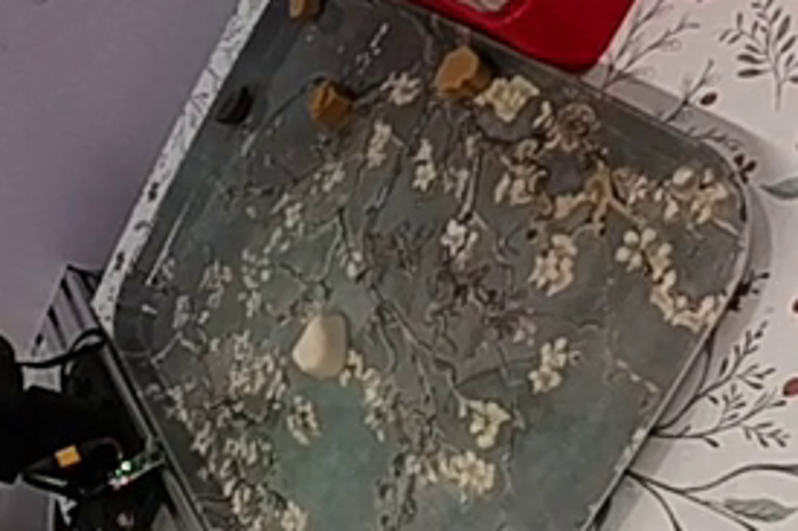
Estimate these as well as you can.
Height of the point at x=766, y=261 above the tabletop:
0.000 m
